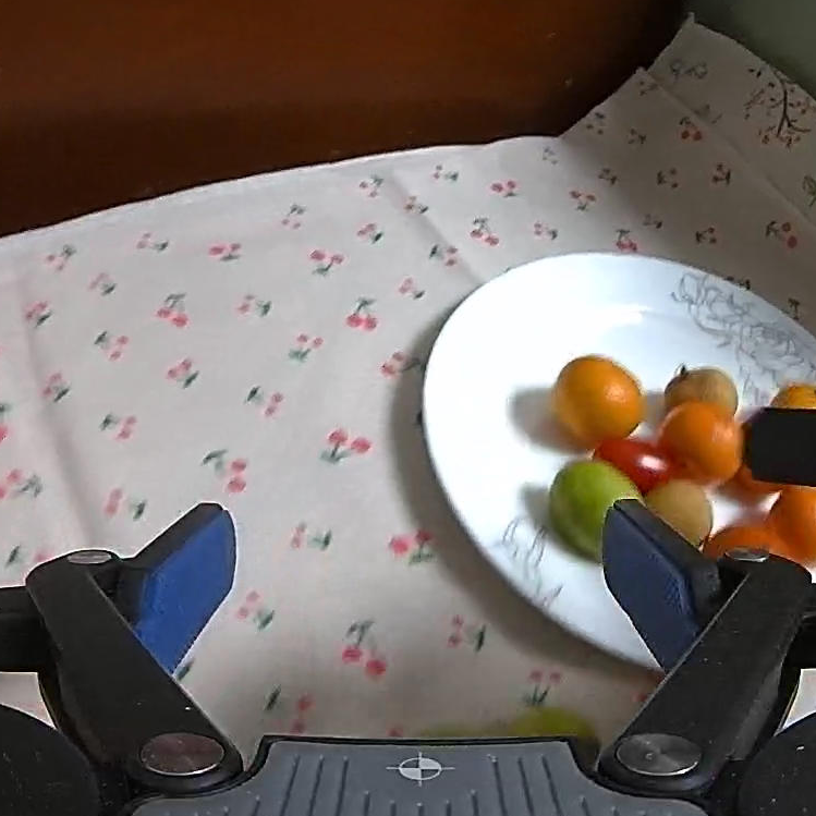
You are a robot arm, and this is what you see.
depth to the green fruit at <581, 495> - 254 mm
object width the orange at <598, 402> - 34 mm
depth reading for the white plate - 355 mm
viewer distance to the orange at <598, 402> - 282 mm
